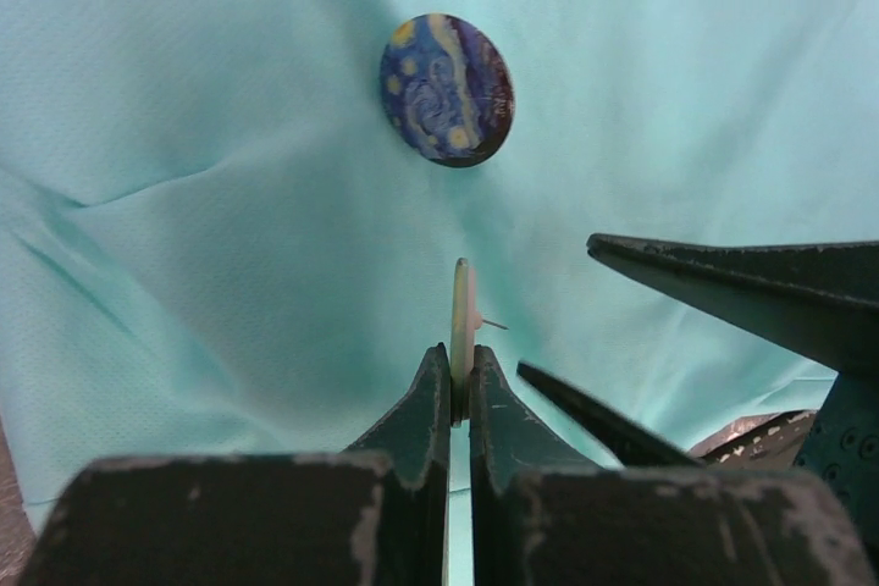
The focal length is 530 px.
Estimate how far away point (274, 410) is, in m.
0.160
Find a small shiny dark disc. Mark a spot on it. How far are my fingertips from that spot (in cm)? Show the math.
Where the fingertips would meet: at (463, 360), depth ≈ 14.9 cm
Small shiny dark disc: at (448, 100), depth ≈ 15.4 cm
Forward = object depth − fingertip depth = 15.4 − 14.9 = 0.5 cm
Right of the fingertips ≈ -0.4 cm
Down from the fingertips ≈ -7.5 cm
Distance = √(forward² + right² + down²) = √(0.5² + (-0.4)² + (-7.5)²) = 7.5 cm
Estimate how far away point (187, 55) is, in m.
0.135
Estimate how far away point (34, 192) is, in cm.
12.4
